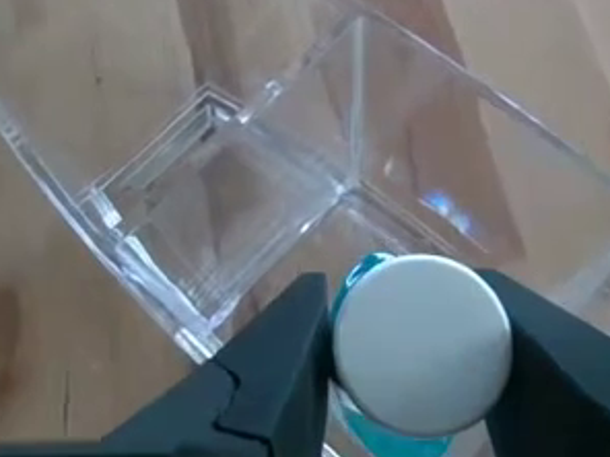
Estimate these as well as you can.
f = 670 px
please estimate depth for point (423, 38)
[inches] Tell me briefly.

In this image, the depth of point (423, 38) is roughly 8.5 in.

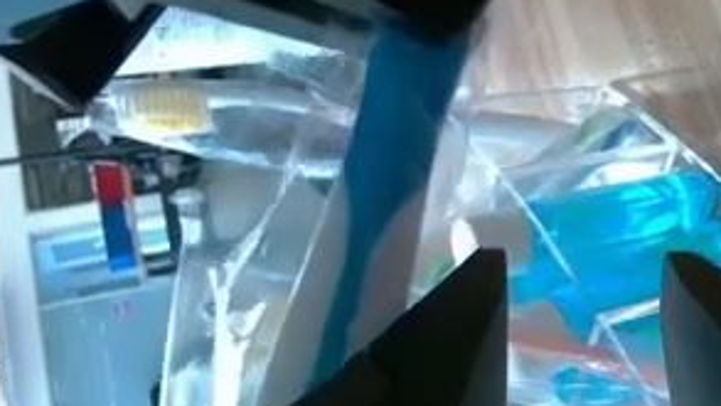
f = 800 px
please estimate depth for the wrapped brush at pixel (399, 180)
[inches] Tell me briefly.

In this image, the depth of the wrapped brush at pixel (399, 180) is roughly 3.8 in.

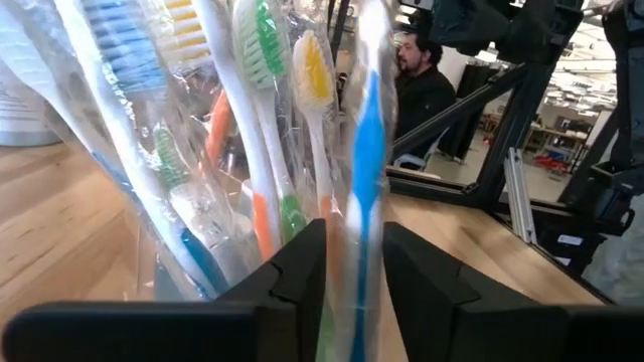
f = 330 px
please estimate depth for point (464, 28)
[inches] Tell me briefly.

In this image, the depth of point (464, 28) is roughly 12.2 in.

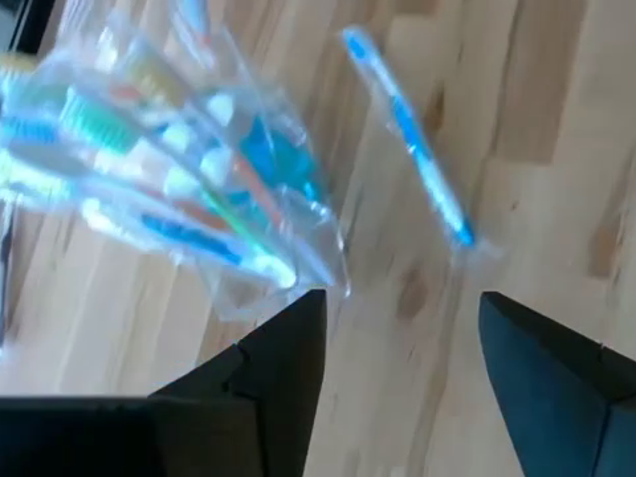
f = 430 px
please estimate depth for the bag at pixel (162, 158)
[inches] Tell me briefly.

In this image, the depth of the bag at pixel (162, 158) is roughly 8.1 in.

